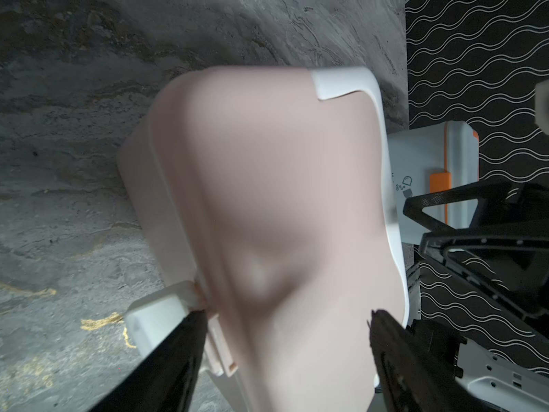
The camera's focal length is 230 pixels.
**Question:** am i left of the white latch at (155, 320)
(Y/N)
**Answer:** N

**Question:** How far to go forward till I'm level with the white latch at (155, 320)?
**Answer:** Projected onto the approach axis, the distance from the fingertips to the white latch at (155, 320) comes to 0.8 centimeters.

